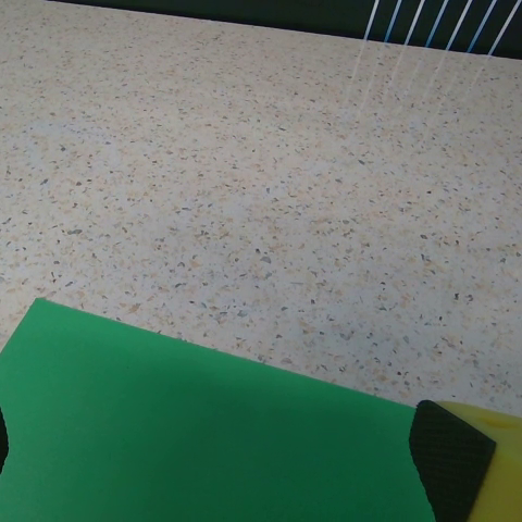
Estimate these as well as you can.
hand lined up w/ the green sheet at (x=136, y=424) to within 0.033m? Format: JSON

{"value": false}

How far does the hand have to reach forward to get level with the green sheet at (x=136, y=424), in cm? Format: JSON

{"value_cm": 5.2}

